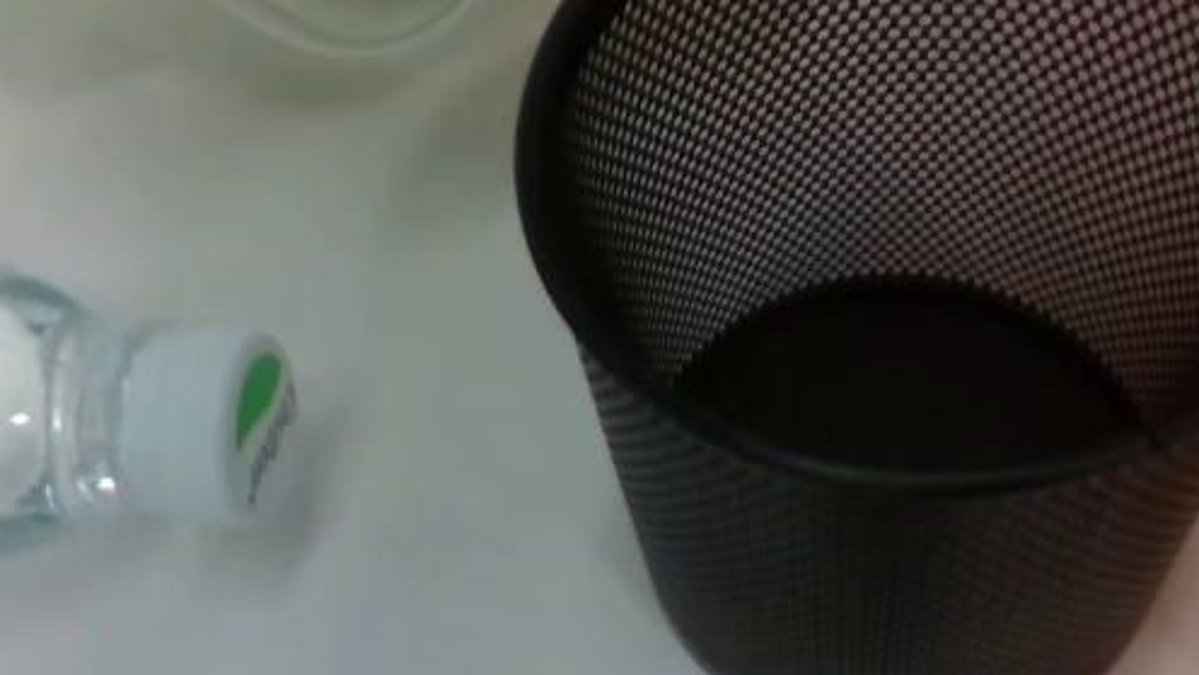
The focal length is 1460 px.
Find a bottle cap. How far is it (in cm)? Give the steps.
Pixel: (209, 417)
Endpoints: (209, 330), (209, 521)
Span in pixels = 521 − 330 = 191 px
Physical span ≈ 3.0 cm
Distance = focal length × physical span ÷ span in pixels = 1460 × 3.0 ÷ 191 = 22.9 cm
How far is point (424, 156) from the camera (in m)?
0.296
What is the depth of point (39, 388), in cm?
23.6
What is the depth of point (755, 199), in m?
0.224
